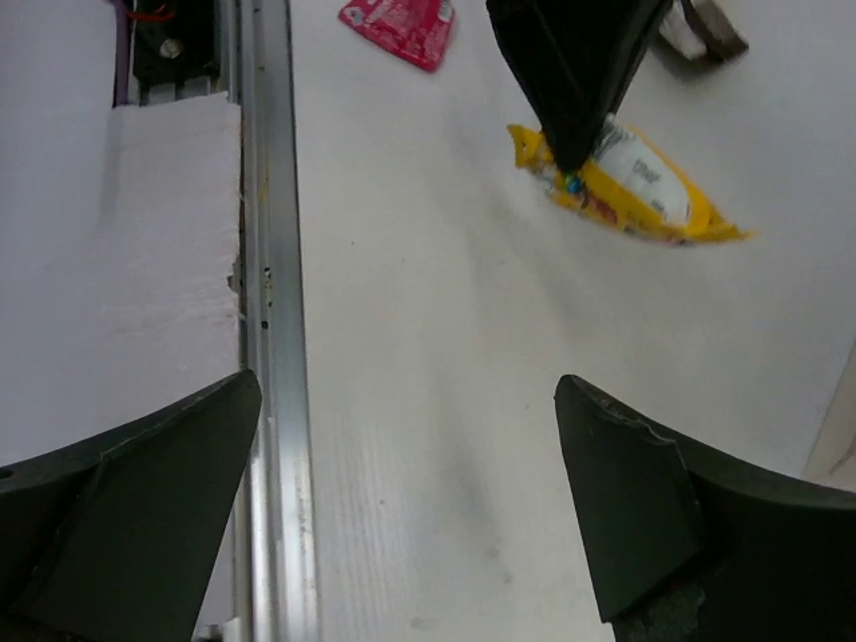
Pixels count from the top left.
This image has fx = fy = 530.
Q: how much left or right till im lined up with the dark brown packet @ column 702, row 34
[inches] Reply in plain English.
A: With respect to the gripper tips, the lateral displacement of the dark brown packet @ column 702, row 34 is 7.8 inches to the right.
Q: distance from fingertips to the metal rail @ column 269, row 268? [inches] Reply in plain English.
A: Right now, the metal rail @ column 269, row 268 is 9.8 inches from the gripper tips.
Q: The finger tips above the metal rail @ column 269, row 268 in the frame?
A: No.
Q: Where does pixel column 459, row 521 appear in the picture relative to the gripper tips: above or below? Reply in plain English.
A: Pixel column 459, row 521 appears below the gripper tips in the picture.
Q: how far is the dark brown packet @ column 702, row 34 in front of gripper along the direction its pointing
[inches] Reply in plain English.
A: In the pointing direction, the distance still to close between the jaws and the dark brown packet @ column 702, row 34 is 12.3 inches.
